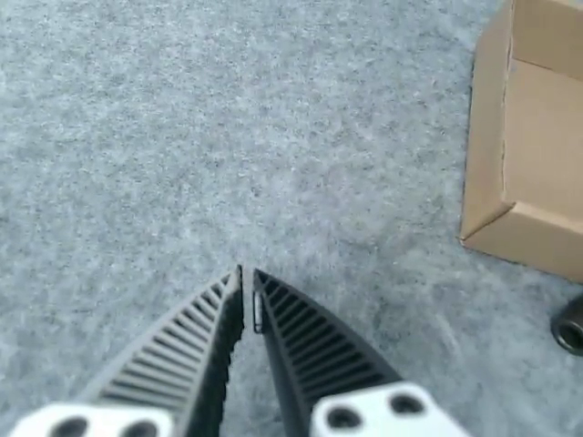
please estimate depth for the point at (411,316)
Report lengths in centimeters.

19.6 centimeters

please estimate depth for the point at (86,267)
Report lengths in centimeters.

18.6 centimeters

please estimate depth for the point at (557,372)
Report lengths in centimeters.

19.2 centimeters

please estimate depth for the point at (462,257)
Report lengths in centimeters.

21.1 centimeters

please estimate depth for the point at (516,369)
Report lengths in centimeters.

19.0 centimeters

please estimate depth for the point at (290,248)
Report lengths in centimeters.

20.1 centimeters

